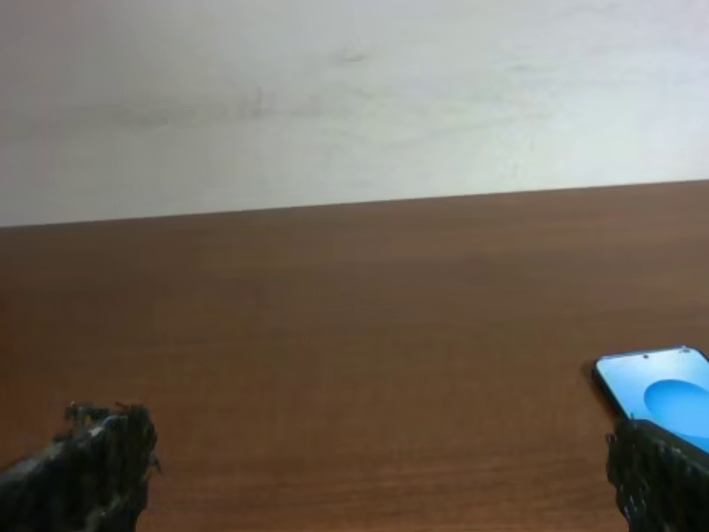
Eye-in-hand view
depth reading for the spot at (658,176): 58cm
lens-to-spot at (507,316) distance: 40cm
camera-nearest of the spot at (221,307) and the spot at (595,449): The spot at (595,449)
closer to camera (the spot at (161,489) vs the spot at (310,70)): The spot at (161,489)
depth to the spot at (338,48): 54cm
